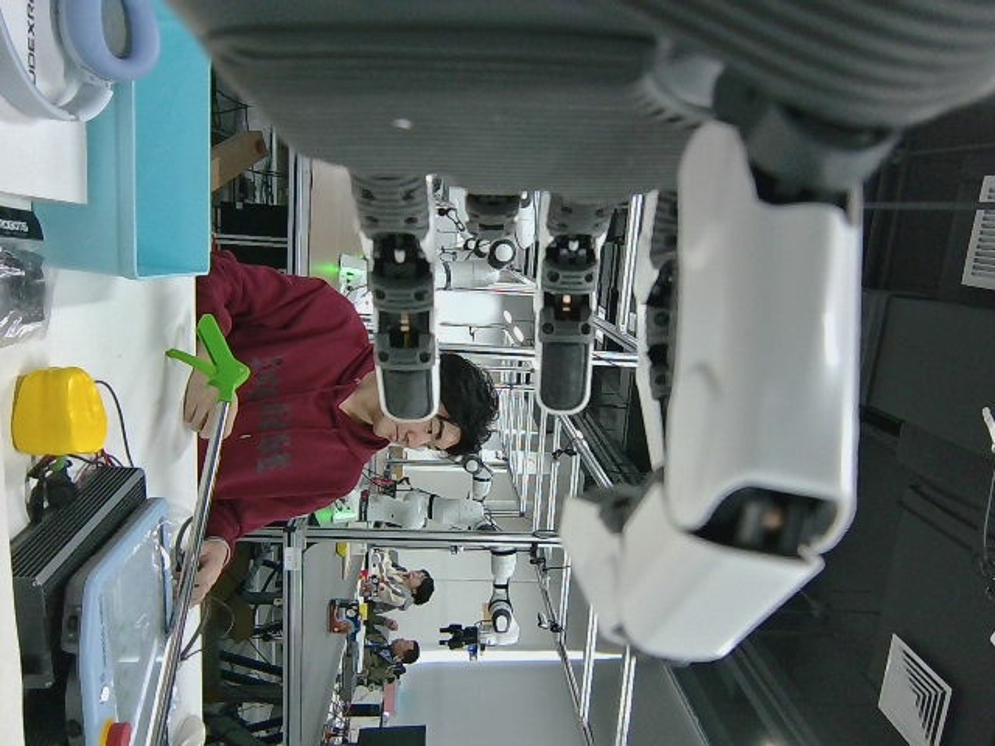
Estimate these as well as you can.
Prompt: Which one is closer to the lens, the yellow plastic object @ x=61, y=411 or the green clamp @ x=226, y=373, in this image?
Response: yellow plastic object

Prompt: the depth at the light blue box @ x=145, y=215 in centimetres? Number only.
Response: 88.0

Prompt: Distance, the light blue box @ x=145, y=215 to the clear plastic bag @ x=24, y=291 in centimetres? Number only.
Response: 24.4

